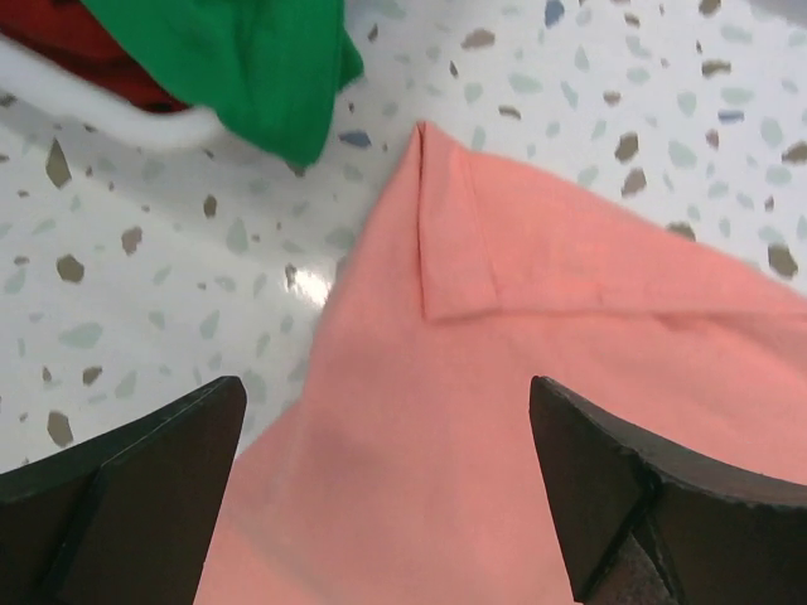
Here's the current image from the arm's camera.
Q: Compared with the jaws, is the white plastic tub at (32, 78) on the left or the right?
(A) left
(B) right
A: A
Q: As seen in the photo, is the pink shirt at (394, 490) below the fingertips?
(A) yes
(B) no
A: A
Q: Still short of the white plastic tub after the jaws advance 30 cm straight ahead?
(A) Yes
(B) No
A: B
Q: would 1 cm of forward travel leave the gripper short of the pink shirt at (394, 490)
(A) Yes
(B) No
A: A
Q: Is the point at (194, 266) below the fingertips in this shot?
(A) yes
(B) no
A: B
